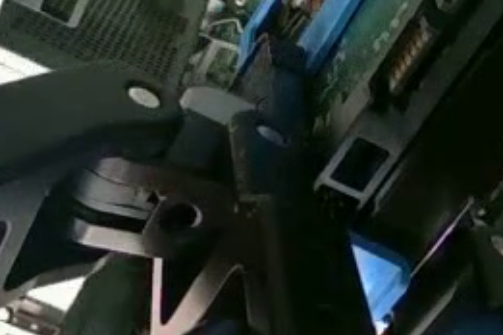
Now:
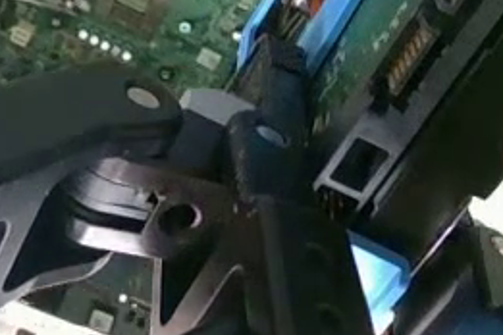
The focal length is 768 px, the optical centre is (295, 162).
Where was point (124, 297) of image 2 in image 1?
out of view
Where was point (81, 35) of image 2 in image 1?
hidden
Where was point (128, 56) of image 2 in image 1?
hidden
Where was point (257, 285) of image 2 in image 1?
on the gripper
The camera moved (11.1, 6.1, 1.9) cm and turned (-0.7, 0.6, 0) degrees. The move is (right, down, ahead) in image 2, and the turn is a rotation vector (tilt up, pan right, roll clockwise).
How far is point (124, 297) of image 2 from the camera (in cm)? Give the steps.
In image 1: out of view, so can't triangulate
Depth by eye: about 43.9 cm
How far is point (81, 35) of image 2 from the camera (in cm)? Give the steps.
In image 1: hidden, so can't triangulate
Depth by eye: about 47.0 cm
